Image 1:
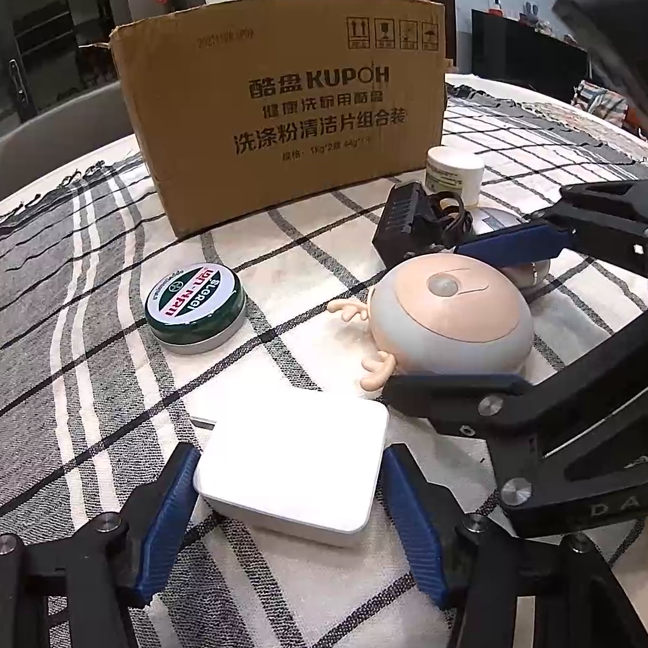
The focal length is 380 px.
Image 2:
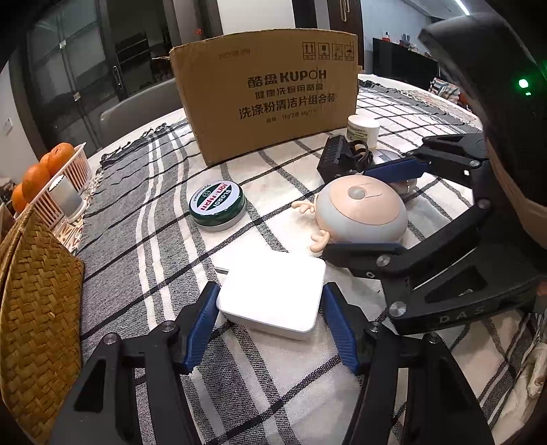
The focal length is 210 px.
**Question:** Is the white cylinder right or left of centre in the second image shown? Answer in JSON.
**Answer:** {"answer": "right"}

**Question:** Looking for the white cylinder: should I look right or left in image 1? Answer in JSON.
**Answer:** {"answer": "right"}

